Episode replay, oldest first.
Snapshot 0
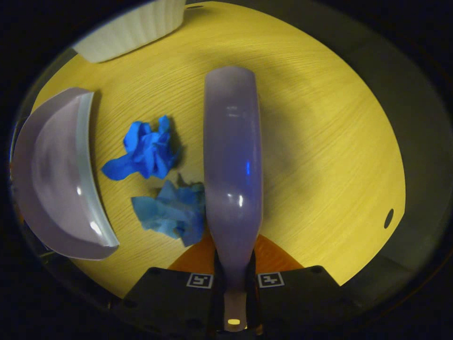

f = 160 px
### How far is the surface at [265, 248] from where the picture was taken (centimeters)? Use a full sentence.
The surface at [265, 248] has a depth from the camera of 10.1 cm.

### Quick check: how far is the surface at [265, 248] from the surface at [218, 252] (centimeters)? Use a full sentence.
The actual distance between the surface at [265, 248] and the surface at [218, 252] is close to 3.7 cm.

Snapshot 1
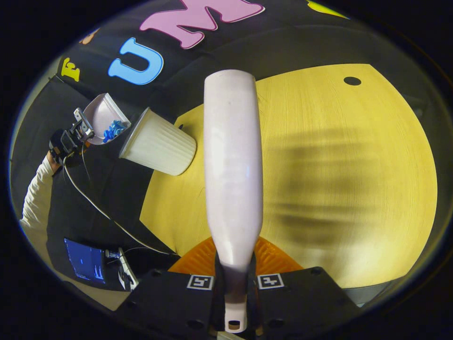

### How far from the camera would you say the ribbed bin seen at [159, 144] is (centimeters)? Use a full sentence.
From the lens, the ribbed bin seen at [159, 144] is about 45.4 cm away.

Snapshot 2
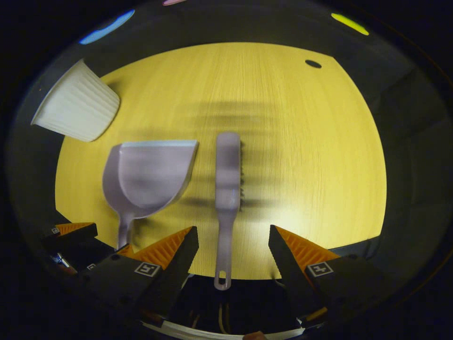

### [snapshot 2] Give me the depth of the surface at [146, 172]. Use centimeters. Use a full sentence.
The surface at [146, 172] has a depth from the camera of 26.4 cm.

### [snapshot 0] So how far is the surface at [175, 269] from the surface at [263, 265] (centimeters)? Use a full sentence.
Measured point to point, the surface at [175, 269] and the surface at [263, 265] are 5.8 cm apart.

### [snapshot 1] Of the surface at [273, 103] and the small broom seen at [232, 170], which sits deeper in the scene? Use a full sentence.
Of the two, the surface at [273, 103] and the small broom seen at [232, 170], the farther is the surface at [273, 103].

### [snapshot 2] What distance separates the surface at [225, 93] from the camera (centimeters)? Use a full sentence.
The surface at [225, 93] appears at a camera distance of 28.7 cm.

